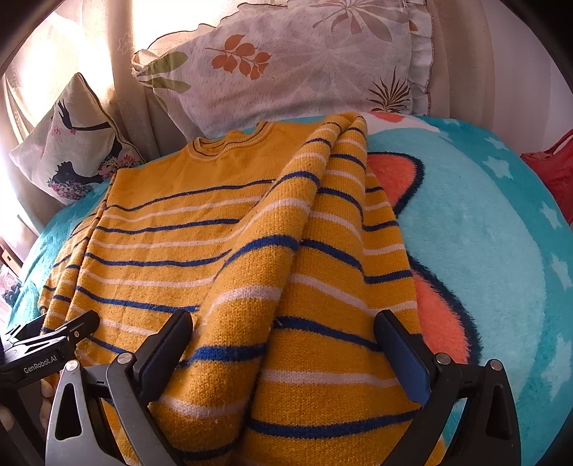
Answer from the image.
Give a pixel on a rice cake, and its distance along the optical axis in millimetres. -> This photo doesn't show any rice cake.
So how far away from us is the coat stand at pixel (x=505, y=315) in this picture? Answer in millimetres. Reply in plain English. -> This photo doesn't show any coat stand.
What's the camera depth reading for the yellow striped sweater at pixel (x=201, y=229)? Answer in millimetres. Reply in plain English. -> About 179 mm from the camera.
